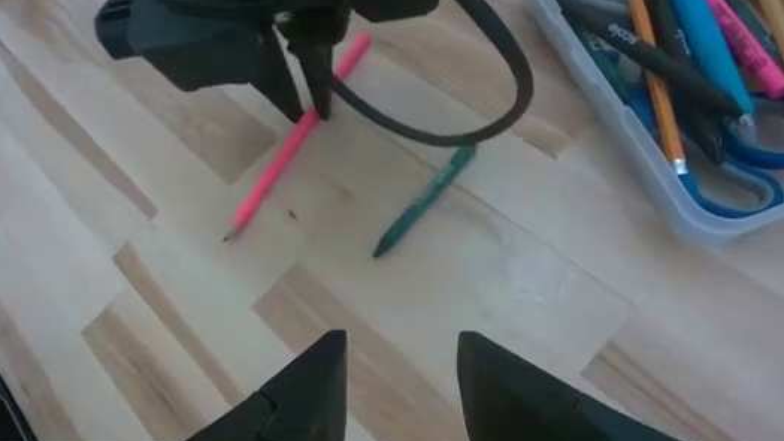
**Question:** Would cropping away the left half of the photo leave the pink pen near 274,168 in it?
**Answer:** No.

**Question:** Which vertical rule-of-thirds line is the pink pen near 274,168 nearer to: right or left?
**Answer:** Left.

